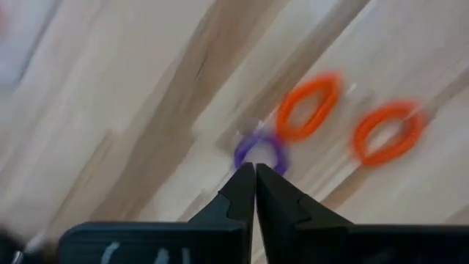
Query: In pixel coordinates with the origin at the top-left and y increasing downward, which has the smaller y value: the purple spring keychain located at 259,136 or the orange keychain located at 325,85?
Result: the orange keychain
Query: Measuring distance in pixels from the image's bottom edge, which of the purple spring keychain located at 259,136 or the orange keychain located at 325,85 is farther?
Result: the orange keychain
